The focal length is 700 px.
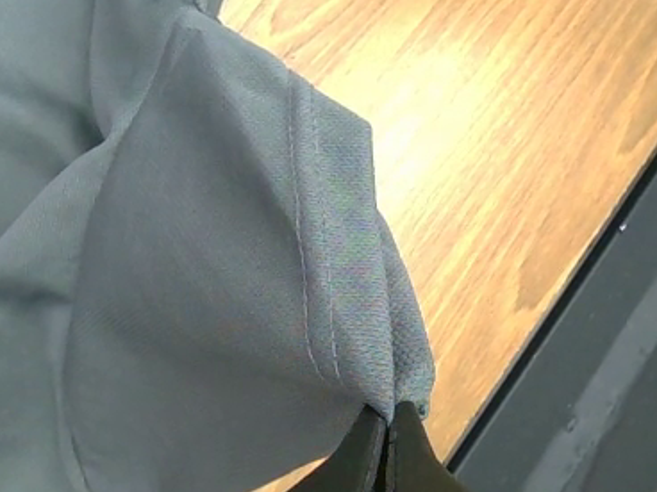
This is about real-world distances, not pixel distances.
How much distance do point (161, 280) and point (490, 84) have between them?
0.204m

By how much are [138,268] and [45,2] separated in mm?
112

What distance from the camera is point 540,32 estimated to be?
0.351 metres

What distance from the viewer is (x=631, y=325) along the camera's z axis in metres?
0.372

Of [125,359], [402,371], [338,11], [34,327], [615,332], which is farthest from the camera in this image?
[615,332]

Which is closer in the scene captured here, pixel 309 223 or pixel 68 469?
pixel 309 223

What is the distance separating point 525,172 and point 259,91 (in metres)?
0.206

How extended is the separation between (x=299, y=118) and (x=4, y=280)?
5.18 inches

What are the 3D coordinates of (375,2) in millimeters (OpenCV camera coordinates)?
(22, -105, 317)

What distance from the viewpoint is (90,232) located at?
0.241 m

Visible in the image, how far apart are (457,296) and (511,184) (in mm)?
63

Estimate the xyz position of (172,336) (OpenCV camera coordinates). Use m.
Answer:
(-0.044, 0.026, 0.203)

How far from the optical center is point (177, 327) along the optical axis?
20.0cm

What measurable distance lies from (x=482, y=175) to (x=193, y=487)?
20.0cm

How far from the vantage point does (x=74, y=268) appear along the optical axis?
0.248 m

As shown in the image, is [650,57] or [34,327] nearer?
[34,327]

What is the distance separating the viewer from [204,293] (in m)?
0.185

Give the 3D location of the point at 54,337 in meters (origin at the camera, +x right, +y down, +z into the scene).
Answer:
(-0.095, 0.033, 0.255)

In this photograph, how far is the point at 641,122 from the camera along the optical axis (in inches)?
14.81

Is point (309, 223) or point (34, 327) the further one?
point (34, 327)

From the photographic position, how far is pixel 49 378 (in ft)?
0.837

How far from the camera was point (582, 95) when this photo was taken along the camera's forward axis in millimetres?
361

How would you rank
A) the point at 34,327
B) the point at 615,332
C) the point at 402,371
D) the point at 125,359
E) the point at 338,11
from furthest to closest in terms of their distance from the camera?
the point at 615,332, the point at 338,11, the point at 34,327, the point at 125,359, the point at 402,371
